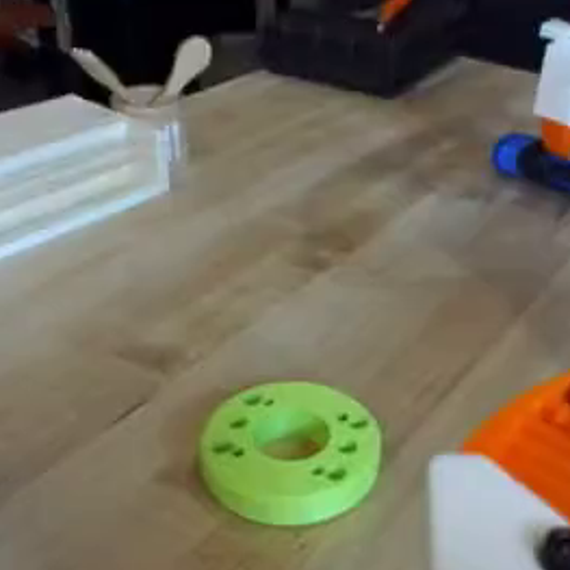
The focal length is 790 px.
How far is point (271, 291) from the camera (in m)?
0.543
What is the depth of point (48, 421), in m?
0.424
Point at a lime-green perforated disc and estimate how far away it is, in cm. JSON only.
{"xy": [291, 436], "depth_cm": 41.5}
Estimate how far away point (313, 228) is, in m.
0.621
